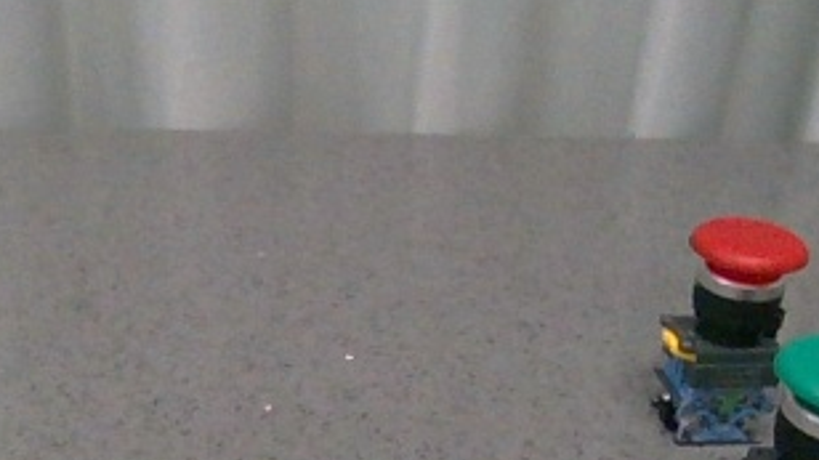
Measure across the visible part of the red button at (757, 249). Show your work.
Real size ≈ 3.7 cm
Endpoints: (695, 249), (807, 249)
Apparent size = 807 - 695 = 112 px
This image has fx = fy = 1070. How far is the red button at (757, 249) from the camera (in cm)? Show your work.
Distance = focal length * real size / apparent size = 1070 * 3.7 / 112 = 35.3 cm
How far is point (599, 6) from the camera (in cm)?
66.0
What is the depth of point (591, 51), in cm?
67.3
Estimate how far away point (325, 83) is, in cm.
68.0
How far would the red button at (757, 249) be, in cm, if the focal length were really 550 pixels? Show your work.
Distance = focal length * real size / apparent size = 550 * 3.7 / 112 = 18.2 cm
